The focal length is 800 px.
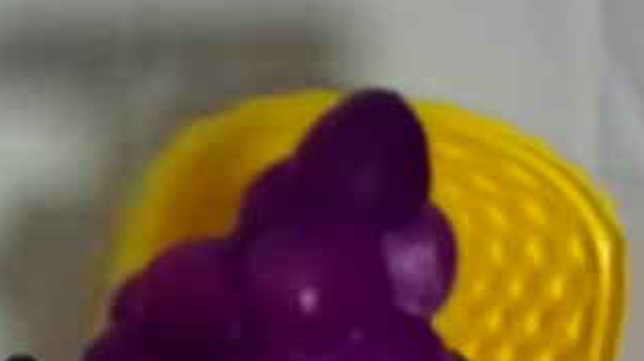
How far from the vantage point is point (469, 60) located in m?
0.368

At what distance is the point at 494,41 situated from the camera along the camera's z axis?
37.2 cm

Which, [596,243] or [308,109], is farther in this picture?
[596,243]

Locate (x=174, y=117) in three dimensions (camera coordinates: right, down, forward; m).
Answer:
(-0.062, -0.027, 0.331)

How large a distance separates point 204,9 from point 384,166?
244 millimetres

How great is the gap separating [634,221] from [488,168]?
0.165 meters

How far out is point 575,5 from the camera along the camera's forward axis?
15.23 inches

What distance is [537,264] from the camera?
28.1 centimetres

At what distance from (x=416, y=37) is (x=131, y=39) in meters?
0.130

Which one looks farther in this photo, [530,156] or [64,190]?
[64,190]

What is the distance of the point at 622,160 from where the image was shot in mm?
388

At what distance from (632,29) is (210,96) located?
0.743 ft

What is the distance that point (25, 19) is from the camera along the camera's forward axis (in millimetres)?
317

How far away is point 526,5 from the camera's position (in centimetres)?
37.9

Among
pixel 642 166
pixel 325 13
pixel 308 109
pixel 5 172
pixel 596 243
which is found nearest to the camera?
pixel 308 109

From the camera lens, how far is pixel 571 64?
383 mm

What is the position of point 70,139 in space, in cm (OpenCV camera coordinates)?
(-10.5, -1.7, 31.9)
